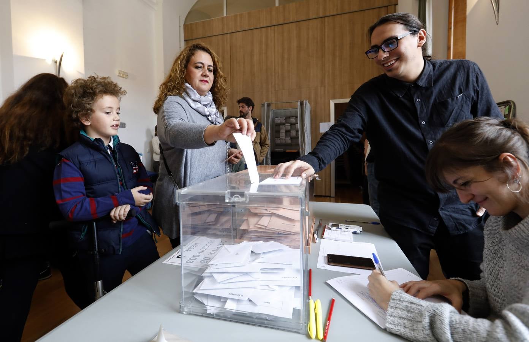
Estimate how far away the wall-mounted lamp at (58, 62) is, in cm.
341.8
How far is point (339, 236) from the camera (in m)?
1.155
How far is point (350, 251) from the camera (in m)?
1.002
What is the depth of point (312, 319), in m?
0.591
